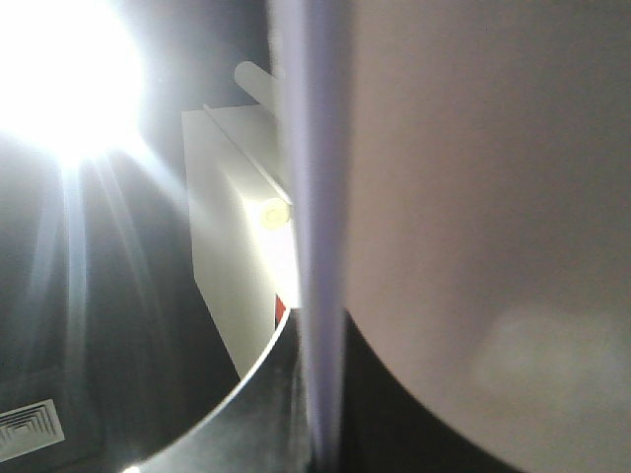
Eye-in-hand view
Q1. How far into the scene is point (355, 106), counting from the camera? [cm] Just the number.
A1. 46

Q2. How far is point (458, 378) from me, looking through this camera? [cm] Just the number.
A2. 40

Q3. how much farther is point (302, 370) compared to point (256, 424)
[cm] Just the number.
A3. 2

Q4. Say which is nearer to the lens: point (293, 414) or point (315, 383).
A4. point (293, 414)

